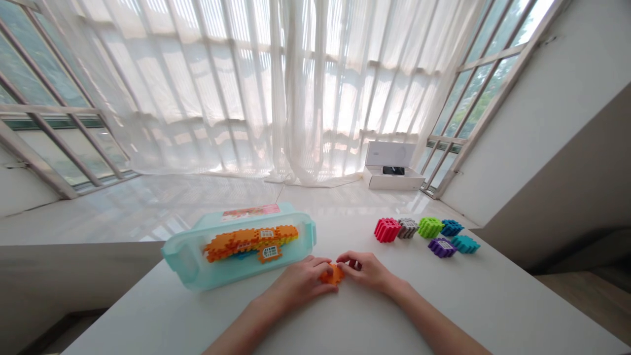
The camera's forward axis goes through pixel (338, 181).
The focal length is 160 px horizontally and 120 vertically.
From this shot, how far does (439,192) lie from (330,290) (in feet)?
2.889

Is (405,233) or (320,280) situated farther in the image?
(405,233)

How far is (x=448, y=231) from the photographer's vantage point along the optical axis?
1.734 ft

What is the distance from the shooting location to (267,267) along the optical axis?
1.186ft

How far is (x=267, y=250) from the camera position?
0.385 metres

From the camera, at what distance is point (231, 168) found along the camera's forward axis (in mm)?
1036

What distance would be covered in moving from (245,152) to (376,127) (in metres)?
0.861

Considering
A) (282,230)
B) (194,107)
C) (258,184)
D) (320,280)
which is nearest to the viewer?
(320,280)

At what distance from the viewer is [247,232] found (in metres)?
0.397

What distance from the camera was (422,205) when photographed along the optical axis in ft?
3.366

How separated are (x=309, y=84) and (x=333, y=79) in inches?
4.92

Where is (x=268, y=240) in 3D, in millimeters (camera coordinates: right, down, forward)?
(-181, 200, 399)

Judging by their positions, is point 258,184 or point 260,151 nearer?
point 260,151

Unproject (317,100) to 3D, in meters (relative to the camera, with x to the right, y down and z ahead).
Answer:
(-0.108, -0.540, 0.774)

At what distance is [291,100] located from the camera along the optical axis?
75.8 centimetres

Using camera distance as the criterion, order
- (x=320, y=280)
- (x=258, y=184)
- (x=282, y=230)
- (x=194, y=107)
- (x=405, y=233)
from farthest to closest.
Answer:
1. (x=258, y=184)
2. (x=194, y=107)
3. (x=405, y=233)
4. (x=282, y=230)
5. (x=320, y=280)

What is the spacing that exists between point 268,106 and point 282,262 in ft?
3.043

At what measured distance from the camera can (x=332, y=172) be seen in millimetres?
1160

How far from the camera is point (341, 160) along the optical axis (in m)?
1.094

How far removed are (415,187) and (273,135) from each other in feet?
3.280

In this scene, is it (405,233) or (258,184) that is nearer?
(405,233)

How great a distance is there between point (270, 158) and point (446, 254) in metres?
1.049

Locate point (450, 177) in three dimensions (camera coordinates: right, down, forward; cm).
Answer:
(61.8, -3.7, 86.1)
